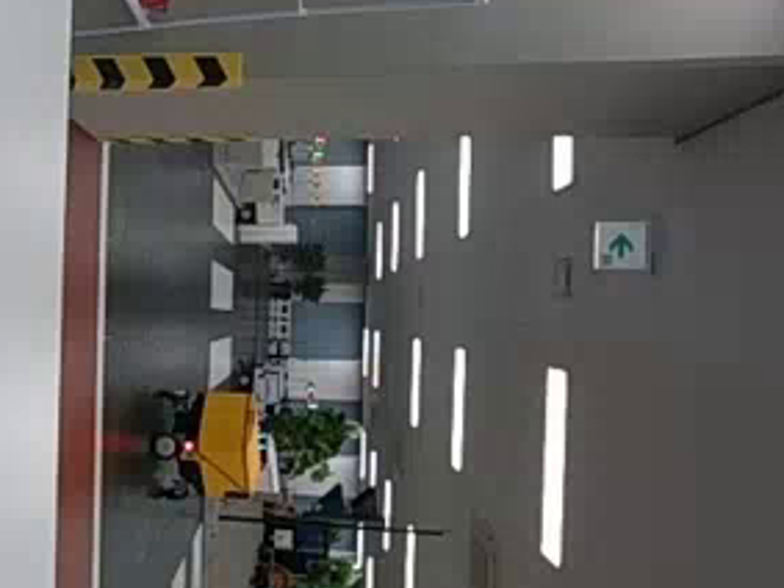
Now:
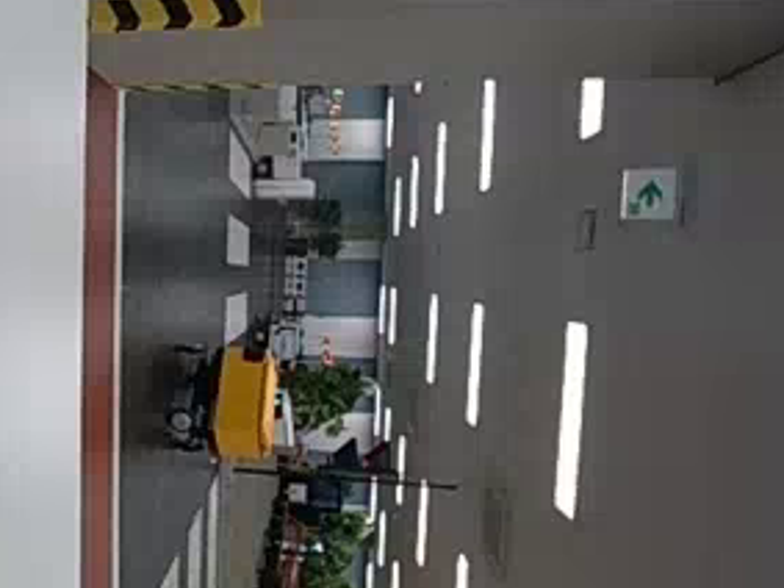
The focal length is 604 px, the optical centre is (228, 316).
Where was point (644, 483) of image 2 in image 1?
[628, 532]
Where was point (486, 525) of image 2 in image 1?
[473, 572]
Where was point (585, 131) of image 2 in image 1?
[557, 184]
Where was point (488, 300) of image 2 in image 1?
[471, 346]
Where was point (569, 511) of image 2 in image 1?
[555, 557]
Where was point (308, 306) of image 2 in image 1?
[293, 349]
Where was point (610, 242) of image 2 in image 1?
[586, 290]
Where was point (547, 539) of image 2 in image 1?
[534, 585]
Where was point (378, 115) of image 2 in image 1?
[358, 161]
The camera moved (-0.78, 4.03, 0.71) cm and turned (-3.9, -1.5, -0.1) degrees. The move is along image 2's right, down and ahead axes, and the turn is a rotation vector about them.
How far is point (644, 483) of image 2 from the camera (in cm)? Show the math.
Same point in image 1: (628, 532)
Lens distortion: small
With the camera's turn undone = (628, 532) rotated by (3.9, 1.5, 0.1) degrees = (642, 491)
Shift in y = 491 - 483 = 8 px, too small to triangulate
Depth ~ 303.0 cm
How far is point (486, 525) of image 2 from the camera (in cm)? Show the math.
Same point in image 1: (473, 572)
Lens distortion: small
With the camera's turn undone = (473, 572) rotated by (3.9, 1.5, 0.1) degrees = (485, 528)
Shift in y = 528 - 525 = 3 px, too small to triangulate
Depth ~ 571.3 cm
